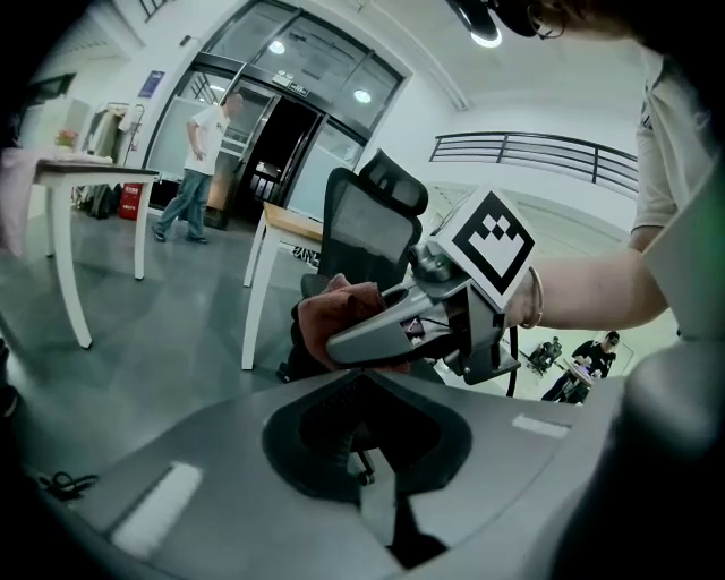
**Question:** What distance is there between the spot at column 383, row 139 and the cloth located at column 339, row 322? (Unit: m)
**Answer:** 3.681 metres

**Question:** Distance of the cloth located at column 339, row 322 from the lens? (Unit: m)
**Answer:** 0.143 metres

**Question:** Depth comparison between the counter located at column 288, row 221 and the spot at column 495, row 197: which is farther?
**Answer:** the counter located at column 288, row 221

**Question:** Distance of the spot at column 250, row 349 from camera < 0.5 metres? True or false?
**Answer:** false

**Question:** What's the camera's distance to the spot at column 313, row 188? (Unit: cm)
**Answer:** 272.9 centimetres

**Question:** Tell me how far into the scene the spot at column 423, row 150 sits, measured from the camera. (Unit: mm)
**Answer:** 2895 millimetres

